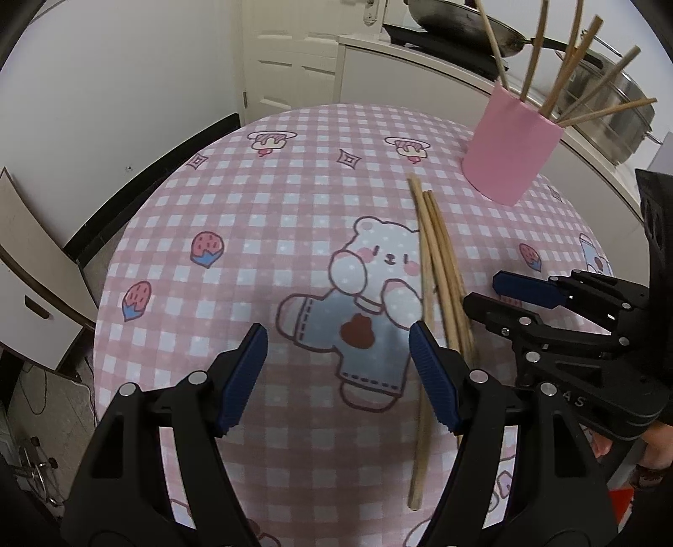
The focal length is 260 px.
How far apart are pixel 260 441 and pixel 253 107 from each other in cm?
169.2

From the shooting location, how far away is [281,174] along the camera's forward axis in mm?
219

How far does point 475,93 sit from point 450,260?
0.400 metres

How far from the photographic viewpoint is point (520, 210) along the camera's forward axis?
0.766 feet

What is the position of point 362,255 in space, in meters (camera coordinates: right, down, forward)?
(0.016, -0.003, 0.179)

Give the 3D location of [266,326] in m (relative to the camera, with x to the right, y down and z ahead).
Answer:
(-0.042, 0.039, 0.145)

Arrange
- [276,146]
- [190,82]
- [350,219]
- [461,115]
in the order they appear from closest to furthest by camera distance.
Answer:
[350,219], [276,146], [461,115], [190,82]

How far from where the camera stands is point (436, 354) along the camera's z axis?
0.089m

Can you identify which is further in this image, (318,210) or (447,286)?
(318,210)

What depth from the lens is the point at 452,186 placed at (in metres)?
0.235

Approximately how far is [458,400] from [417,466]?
0.259 ft

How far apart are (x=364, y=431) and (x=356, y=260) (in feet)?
0.358

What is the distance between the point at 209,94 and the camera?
117.5 centimetres

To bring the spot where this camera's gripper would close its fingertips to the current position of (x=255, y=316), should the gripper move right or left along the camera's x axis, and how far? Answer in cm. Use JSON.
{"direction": "left", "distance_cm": 4.9}

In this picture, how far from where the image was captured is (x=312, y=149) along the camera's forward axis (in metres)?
0.245

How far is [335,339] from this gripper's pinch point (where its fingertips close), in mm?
18

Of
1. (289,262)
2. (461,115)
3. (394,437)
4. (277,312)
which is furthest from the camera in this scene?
(461,115)

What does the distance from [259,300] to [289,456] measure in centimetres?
9.4

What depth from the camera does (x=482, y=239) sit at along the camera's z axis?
201 millimetres

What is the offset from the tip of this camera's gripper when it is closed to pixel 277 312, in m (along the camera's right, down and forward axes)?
(-0.036, -0.003, 0.020)

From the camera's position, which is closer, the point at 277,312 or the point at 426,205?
the point at 277,312

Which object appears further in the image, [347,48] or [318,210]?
[347,48]

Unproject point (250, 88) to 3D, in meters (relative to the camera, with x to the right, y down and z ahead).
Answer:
(-0.521, -1.017, 1.243)

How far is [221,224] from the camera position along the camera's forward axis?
0.183m

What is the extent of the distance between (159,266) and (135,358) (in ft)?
0.228

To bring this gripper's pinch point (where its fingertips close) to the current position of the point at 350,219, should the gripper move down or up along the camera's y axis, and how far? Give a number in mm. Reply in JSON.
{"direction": "up", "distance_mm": 65}

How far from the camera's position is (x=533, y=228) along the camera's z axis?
0.721 feet
